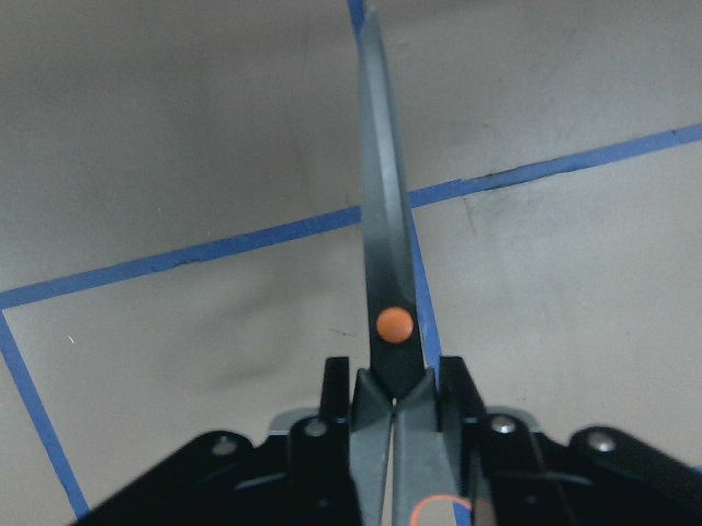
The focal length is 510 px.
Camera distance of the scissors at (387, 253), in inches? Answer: Approximately 6in.
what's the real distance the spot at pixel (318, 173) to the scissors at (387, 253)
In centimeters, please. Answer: Approximately 16cm.
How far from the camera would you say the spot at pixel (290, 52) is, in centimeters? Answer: Approximately 27cm.
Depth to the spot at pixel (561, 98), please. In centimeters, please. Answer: Approximately 29cm.
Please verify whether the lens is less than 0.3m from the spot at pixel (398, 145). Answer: Yes.
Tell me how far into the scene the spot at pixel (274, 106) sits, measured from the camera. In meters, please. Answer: Approximately 0.28m.
